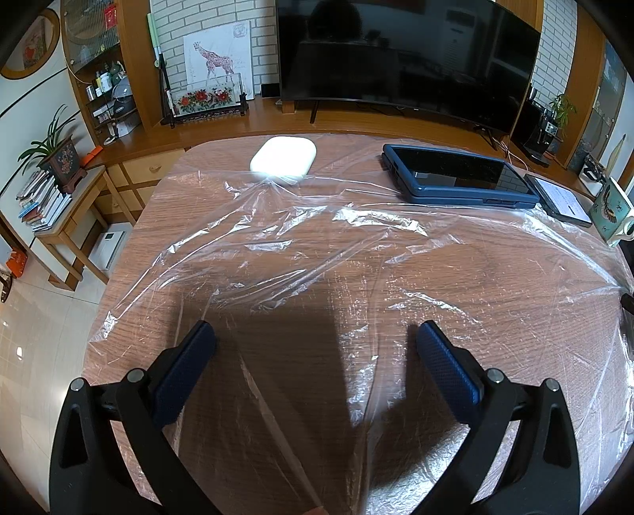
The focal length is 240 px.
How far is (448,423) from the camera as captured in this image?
8.3 cm

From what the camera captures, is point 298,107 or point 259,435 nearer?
point 259,435

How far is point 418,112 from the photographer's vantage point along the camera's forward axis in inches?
40.83

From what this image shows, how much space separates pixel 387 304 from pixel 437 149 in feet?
0.514

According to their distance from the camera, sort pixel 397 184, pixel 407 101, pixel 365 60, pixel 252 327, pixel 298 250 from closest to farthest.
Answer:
pixel 252 327 < pixel 298 250 < pixel 397 184 < pixel 365 60 < pixel 407 101

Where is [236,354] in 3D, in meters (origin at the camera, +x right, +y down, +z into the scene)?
(-0.037, 0.045, 0.105)

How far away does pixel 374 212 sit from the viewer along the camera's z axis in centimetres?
15.6

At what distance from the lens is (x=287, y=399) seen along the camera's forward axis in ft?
0.309

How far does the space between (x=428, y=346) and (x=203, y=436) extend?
110 mm

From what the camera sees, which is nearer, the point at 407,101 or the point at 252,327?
the point at 252,327

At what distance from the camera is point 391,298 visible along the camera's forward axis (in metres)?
0.123

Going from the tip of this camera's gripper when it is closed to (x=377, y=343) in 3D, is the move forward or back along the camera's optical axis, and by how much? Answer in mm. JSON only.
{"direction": "back", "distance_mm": 22}

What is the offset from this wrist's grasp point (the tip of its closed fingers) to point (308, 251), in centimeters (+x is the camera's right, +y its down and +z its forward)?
(-0.3, -3.9, 0.8)

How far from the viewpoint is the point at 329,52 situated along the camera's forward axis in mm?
711

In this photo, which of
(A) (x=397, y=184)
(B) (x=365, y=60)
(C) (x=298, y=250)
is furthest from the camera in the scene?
(B) (x=365, y=60)

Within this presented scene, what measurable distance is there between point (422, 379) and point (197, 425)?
0.357ft

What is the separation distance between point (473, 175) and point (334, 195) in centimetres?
12.3

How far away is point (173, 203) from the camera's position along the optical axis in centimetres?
16.2

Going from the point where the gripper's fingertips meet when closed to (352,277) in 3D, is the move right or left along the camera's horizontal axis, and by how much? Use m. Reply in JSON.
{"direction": "right", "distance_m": 0.021}

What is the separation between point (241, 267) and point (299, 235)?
0.039 meters

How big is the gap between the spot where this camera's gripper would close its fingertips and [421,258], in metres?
0.074

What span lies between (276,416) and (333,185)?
150 millimetres

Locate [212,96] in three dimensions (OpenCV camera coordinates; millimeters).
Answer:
(-492, -786, 906)

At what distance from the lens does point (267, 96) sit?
3.762ft

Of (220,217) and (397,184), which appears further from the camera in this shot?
(397,184)

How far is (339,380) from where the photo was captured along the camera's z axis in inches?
3.91

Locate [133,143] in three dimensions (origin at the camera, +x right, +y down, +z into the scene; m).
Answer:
(-1.015, -0.646, 0.966)
